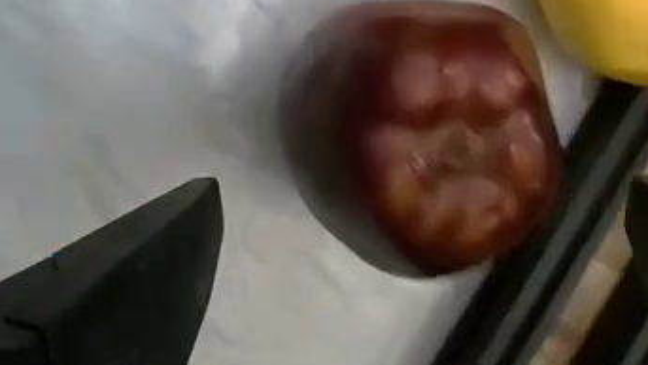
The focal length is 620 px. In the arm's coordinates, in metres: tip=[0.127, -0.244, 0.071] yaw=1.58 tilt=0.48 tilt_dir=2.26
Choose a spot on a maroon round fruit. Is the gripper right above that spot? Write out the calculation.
Maroon round fruit: pixel (427, 156)
Going straight down, the gripper lands at: (415, 201)
Gap right in the picture ≈ 0.003 m
Gap up in the picture ≈ 0.008 m
Picture right, in the arm's axes = (cos(yaw), sin(yaw)) = (cos(1.58), sin(1.58)) = (-0.009, 1.000)
Picture up, in the arm's axes = (-sin(yaw), cos(yaw)) = (-1.000, -0.009)
Move = gap right × picture right + gap up × picture up = 0.003 × (-0.009, 1.000) + 0.008 × (-1.000, -0.009) = (-0.008, 0.003) m
New position = tip + move = (0.127, -0.244) + (-0.008, 0.003) = (0.119, -0.241) m
Distance to move = √((-0.008)² + 0.003²) = 0.009 m
Lined up (within 0.02 m)? 0.009 < 0.02, so yes
